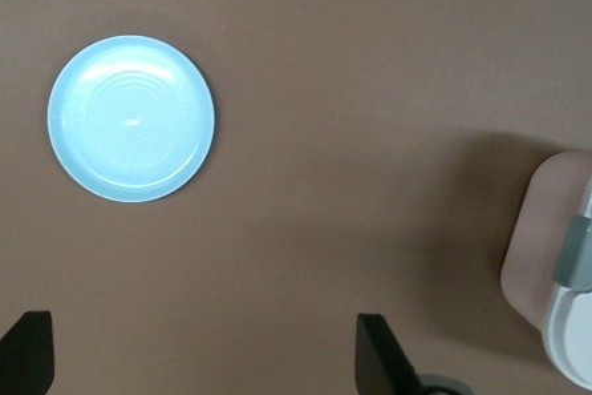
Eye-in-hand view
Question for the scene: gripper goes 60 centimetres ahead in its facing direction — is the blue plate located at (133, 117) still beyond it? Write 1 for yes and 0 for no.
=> 0
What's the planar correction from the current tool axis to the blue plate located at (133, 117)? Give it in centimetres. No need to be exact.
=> Left by 11 centimetres, then up by 6 centimetres.
